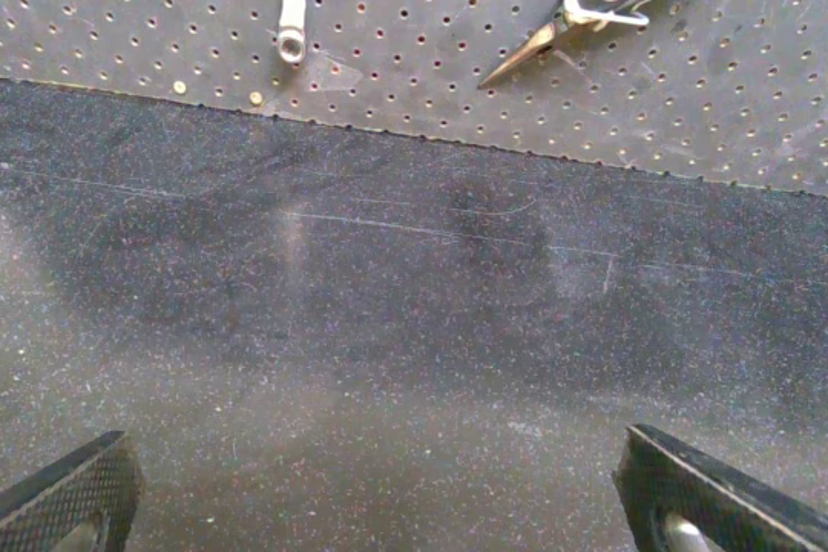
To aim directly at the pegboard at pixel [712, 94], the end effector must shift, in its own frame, up.
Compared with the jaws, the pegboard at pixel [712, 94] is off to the right.
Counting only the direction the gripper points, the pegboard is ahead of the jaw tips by 282 mm.
